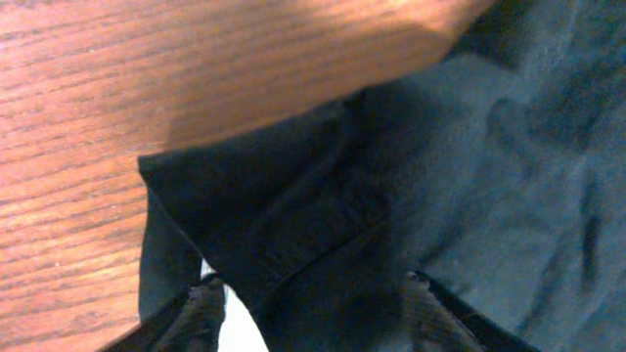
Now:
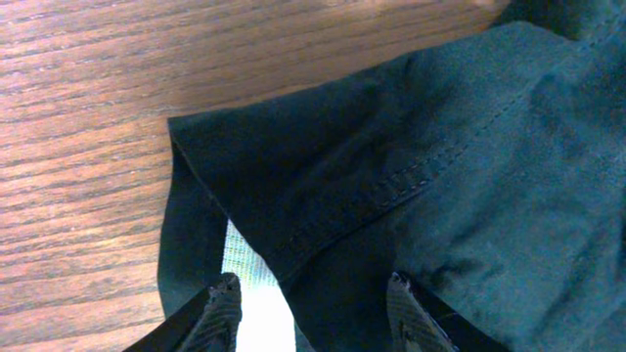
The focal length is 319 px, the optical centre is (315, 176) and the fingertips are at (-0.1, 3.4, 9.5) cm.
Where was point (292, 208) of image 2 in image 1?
[259, 239]
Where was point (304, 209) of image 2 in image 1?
[271, 239]
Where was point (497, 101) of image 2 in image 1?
[451, 128]
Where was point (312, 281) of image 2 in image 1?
[281, 308]
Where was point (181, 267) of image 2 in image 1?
[160, 296]
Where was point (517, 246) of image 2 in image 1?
[484, 264]
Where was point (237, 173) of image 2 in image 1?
[205, 208]
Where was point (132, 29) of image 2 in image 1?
[109, 72]
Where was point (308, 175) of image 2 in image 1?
[273, 206]
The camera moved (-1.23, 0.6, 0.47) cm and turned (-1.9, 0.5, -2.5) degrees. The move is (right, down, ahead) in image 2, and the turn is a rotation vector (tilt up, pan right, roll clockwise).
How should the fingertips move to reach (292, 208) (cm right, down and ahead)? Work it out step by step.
Same point in image 1: (259, 239)
Lens distortion: small
Corrected for the turn = (259, 239) rotated by (1.9, -0.5, 2.5) degrees = (254, 226)
Disparity in x = 254 − 292 = -38 px
Pixels from centre = 254 − 315 = -61 px
Depth = (focal length × move right − pixels from centre × move ahead) / disparity = (319 × (-1.23) − (-61) × 0.47) / (-38) = (-392.37 − (-28.67)) / (-38) = -363.7 / (-38) = 9.6 cm
Right of the camera = (x − centre x) × depth / focal length = (292 − 315) × 9.6 / 319 = -0.7 cm
Down from the camera = (y − centre y) × depth / focal length = (208 − 176) × 9.6 / 319 = 1.0 cm
Offset = (right, down, depth) − fingertips = (-0.7, 1.0, 9.6) − (-0.1, 3.4, 9.5) = (-0.6, -2.4, 0.1) cm
Between the fingers? no
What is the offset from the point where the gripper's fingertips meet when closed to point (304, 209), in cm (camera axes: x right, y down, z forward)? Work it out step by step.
Same point in image 1: (271, 239)
Lens distortion: small
Corrected for the turn = (271, 239) rotated by (1.9, -0.5, 2.5) degrees = (266, 226)
Disparity in x = 266 − 304 = -38 px
Pixels from centre = 266 − 315 = -49 px
Depth = (focal length × move right − pixels from centre × move ahead) / disparity = (319 × (-1.23) − (-49) × 0.47) / (-38) = (-392.37 − (-23.03)) / (-38) = -369.34 / (-38) = 9.7 cm
Right of the camera = (x − centre x) × depth / focal length = (304 − 315) × 9.7 / 319 = -0.3 cm
Down from the camera = (y − centre y) × depth / focal length = (209 − 176) × 9.7 / 319 = 1.0 cm
Offset = (right, down, depth) − fingertips = (-0.3, 1.0, 9.7) − (-0.1, 3.4, 9.5) = (-0.2, -2.4, 0.2) cm
Between the fingers? no
